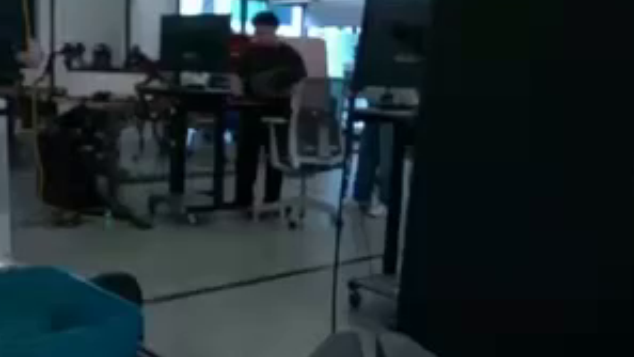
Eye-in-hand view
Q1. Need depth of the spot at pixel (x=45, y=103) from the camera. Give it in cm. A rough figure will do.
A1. 494 centimetres or so.

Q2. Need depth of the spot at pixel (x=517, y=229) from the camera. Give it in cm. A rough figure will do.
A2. 146 centimetres or so.

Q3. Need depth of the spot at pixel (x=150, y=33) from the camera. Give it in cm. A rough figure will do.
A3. 533 centimetres or so.

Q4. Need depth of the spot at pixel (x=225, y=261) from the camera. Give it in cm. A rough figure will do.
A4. 396 centimetres or so.

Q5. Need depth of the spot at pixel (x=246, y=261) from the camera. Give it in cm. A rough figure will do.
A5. 399 centimetres or so.

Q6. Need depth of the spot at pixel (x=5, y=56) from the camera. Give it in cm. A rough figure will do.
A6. 500 centimetres or so.

